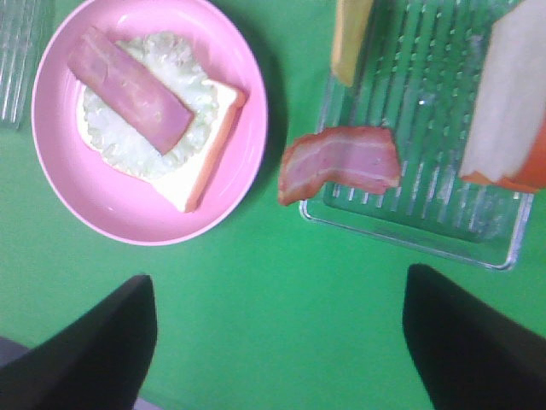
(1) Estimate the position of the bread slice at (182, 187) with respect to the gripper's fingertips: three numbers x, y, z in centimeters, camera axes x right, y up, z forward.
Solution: (-7.1, 3.3, 21.6)
